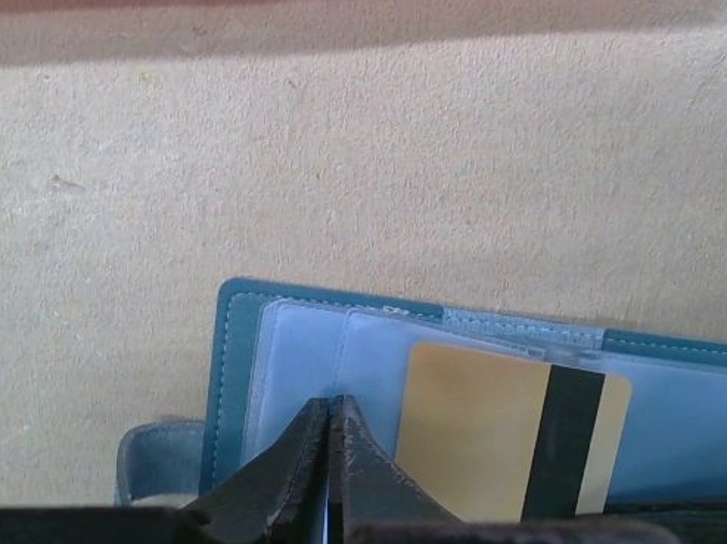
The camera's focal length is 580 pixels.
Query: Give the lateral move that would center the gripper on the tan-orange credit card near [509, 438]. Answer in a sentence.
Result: Relative to the jaws, the side-to-side position of the tan-orange credit card near [509, 438] is 4.6 cm right.
